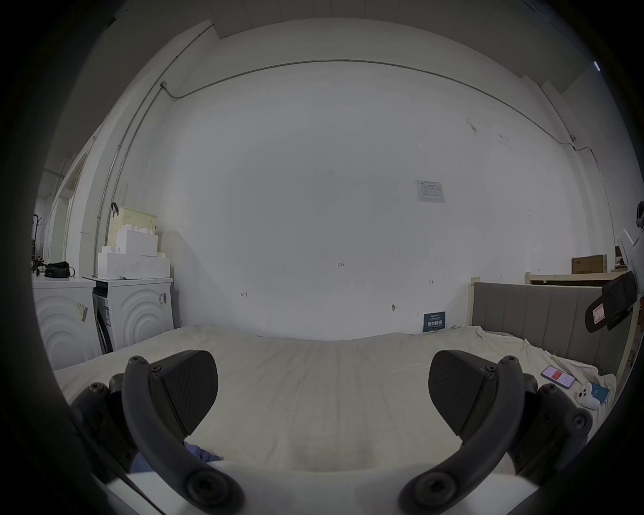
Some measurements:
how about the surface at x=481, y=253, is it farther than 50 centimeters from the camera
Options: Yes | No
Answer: Yes
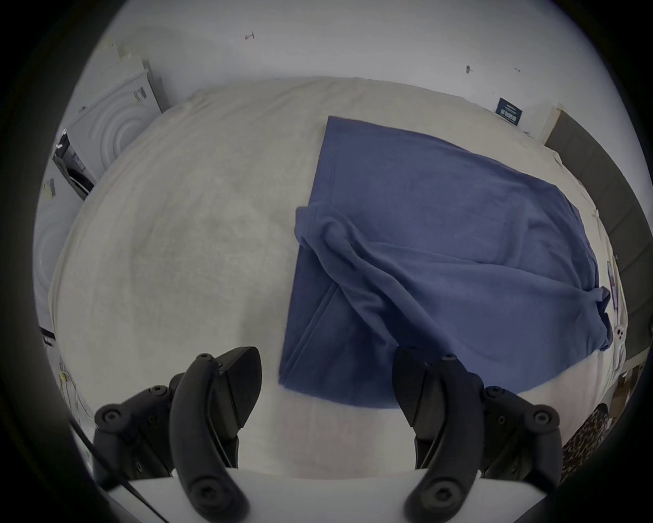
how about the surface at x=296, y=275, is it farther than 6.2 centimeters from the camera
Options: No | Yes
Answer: Yes
